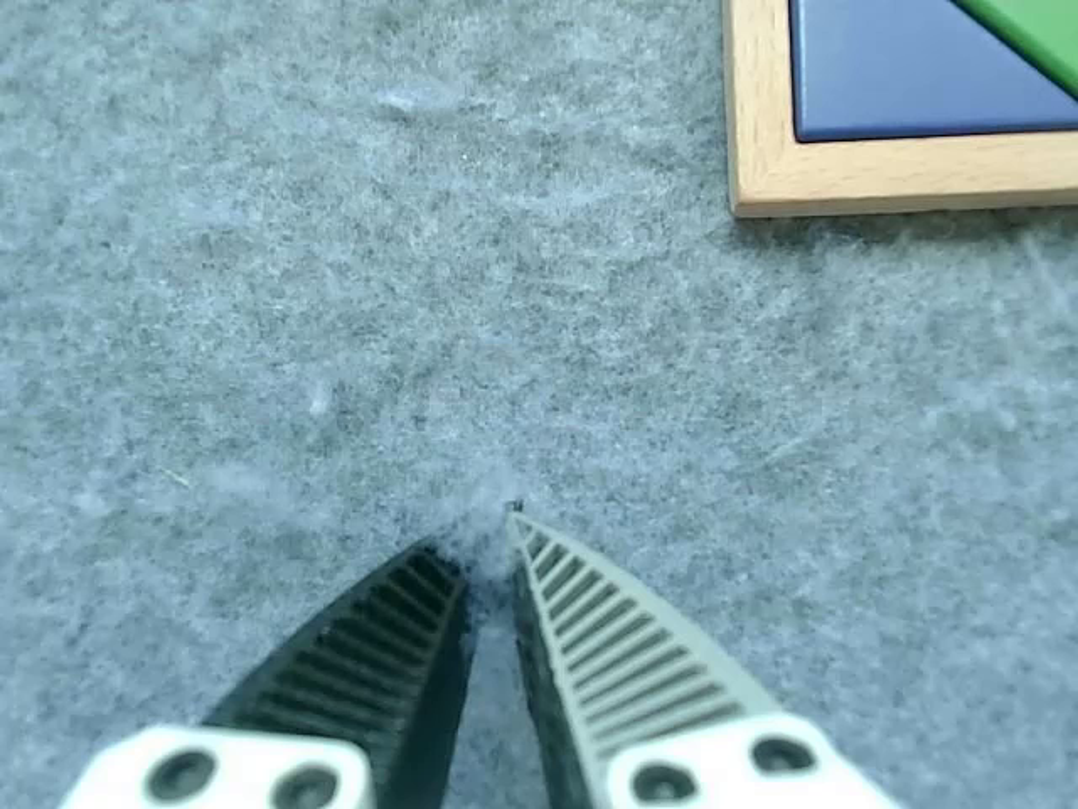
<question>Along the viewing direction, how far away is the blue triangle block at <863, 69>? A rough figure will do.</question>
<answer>13 cm.</answer>
